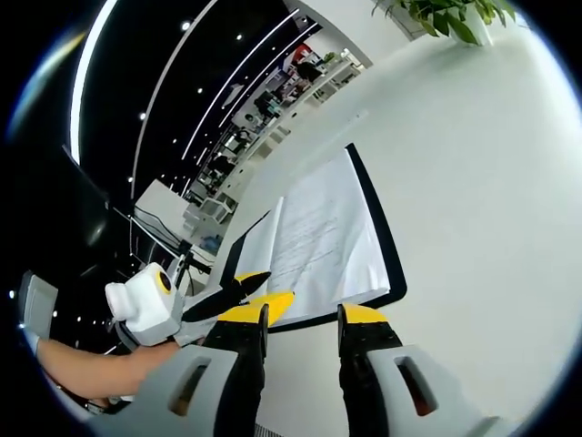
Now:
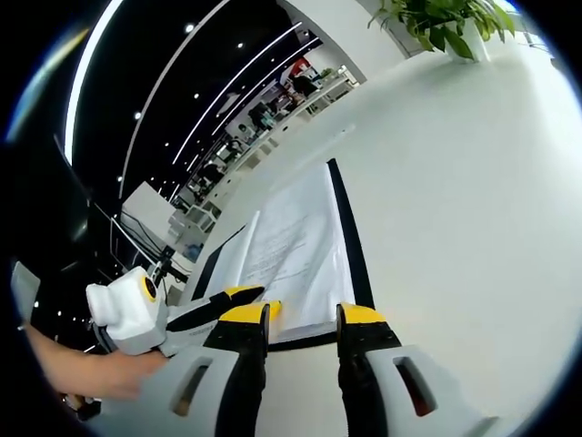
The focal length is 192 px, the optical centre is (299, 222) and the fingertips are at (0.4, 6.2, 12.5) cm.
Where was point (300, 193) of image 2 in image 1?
[323, 177]
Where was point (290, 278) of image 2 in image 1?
[324, 257]
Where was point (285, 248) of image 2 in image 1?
[315, 228]
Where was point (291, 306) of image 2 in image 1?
[329, 282]
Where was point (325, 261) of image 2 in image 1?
[359, 239]
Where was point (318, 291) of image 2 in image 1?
[356, 266]
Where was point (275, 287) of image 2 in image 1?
[310, 267]
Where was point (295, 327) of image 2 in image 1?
[336, 299]
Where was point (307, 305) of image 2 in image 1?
[346, 278]
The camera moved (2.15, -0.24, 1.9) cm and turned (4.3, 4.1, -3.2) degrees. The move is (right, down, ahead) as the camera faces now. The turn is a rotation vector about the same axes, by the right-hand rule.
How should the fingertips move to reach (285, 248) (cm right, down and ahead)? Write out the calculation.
Match in image 1: (315, 228)
Lens distortion: small
With the camera's turn undone = (315, 228) rotated by (-4.3, -4.1, 3.2) degrees = (301, 243)
Disparity in x = 301 - 285 = 16 px
Pixels from centre = 301 - 299 = 2 px
Depth = (focal length * move right - pixels from centre * move ahead) / disparity = (192 * 2.15 - 2 * 1.9) / 16 = (412.8 - 3.8) / 16 = 409 / 16 = 25.6 cm
Right of the camera = (x - centre x) * depth / focal length = (285 - 299) * 25.6 / 192 = -1.9 cm
Down from the camera = (y - centre y) * depth / focal length = (248 - 222) * 25.6 / 192 = 3.5 cm
From the fingertips = (right, down, depth) - fingertips = (-1.9, 3.5, 25.6) - (0.4, 6.2, 12.5) = (-2.3, -2.7, 13.1) cm
Between the fingers? no
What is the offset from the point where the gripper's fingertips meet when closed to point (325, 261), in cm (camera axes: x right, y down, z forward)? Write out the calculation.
Match in image 1: (359, 239)
Lens distortion: too large to triangulate
Estimated depth: about 18.2 cm
Right of the camera = (x - centre x) * depth / focal length = (325 - 299) * 18.2 / 192 = 2.5 cm
Down from the camera = (y - centre y) * depth / focal length = (261 - 222) * 18.2 / 192 = 3.7 cm
From the fingertips = (right, down, depth) - fingertips = (2.5, 3.7, 18.2) - (0.4, 6.2, 12.5) = (2.1, -2.5, 5.7) cm
Between the fingers? no
